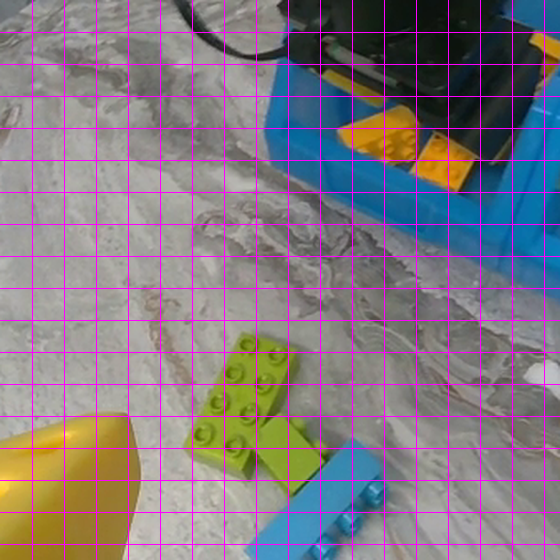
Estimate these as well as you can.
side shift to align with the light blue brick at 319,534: Left by 0.4 inches.
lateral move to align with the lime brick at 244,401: Left by 1.9 inches.
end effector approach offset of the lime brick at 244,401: 6.7 inches.
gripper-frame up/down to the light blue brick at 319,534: Down by 6.5 inches.
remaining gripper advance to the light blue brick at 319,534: 4.3 inches.
